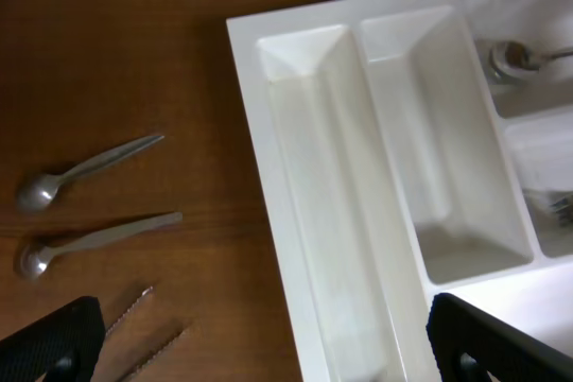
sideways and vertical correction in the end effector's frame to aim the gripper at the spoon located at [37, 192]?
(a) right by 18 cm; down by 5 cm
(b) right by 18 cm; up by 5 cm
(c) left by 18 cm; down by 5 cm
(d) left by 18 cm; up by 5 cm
c
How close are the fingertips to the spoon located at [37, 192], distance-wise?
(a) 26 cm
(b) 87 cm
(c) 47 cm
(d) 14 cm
a
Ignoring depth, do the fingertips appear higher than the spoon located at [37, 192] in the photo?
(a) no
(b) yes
a
